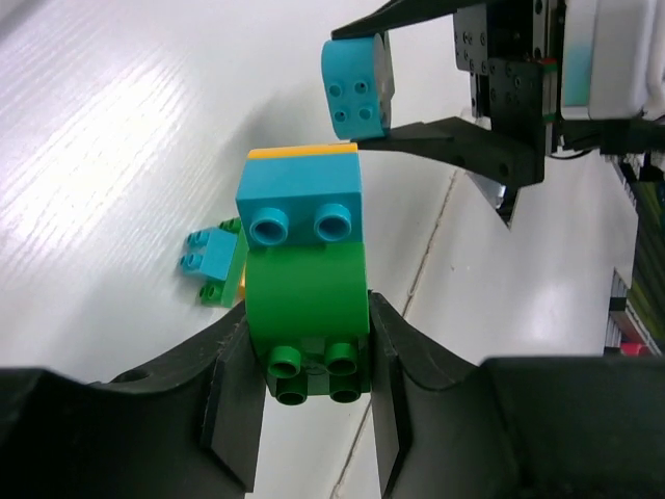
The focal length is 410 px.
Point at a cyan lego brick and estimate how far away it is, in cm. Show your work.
Location: (301, 200)
Opposite edges: (237, 204), (360, 196)
Size in pixels = sqrt((360 - 237)^2 + (204 - 196)^2) = 123 px
Actual size ≈ 3.1 cm
Depth = focal length * actual size / size in pixels = 410 * 3.1 / 123 = 10.3 cm
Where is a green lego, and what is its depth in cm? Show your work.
Location: (306, 301)
Opposite edges: (250, 328), (368, 321)
Size in pixels = sqrt((368 - 250)^2 + (328 - 321)^2) = 118 px
Actual size ≈ 3.2 cm
Depth = focal length * actual size / size in pixels = 410 * 3.2 / 118 = 11.1 cm
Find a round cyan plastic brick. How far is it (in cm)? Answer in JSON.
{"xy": [268, 229], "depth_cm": 10.6}
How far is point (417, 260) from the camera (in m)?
0.436
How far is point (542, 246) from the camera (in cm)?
62.8
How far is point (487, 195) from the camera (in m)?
0.534
